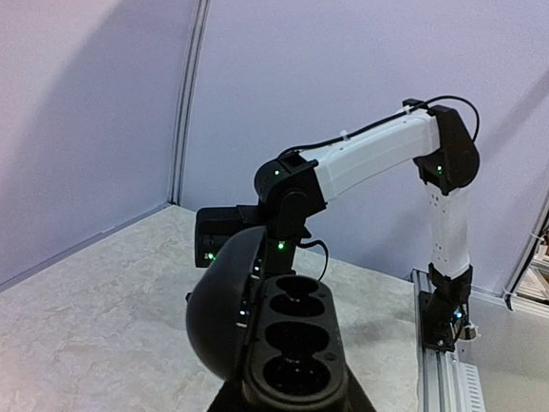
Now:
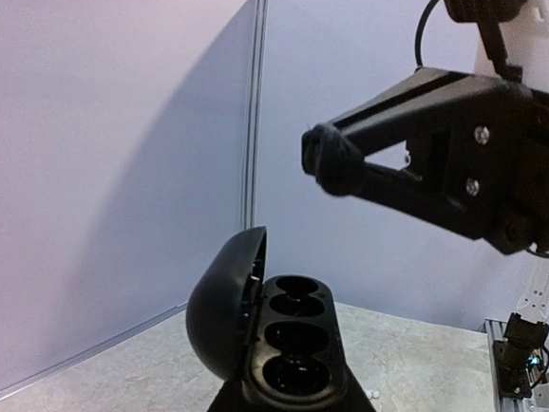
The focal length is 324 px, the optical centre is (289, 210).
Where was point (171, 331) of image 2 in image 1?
[93, 258]
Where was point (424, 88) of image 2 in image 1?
moved
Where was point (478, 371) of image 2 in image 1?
[402, 319]
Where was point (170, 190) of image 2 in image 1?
[100, 109]
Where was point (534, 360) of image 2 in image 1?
[458, 315]
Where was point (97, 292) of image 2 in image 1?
[19, 217]
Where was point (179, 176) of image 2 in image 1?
[112, 94]
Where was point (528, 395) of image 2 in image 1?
[451, 349]
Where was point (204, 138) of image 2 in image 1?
[142, 56]
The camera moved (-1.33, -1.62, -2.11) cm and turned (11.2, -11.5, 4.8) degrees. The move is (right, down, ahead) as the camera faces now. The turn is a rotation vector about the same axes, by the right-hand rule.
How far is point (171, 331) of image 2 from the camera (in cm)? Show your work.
Same point in image 1: (93, 258)
Lens distortion: too large to triangulate
Depth by eye ≈ 63.4 cm
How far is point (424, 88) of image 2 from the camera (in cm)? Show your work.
Same point in image 1: it moved, so can't triangulate
Depth by eye ≈ 12.0 cm
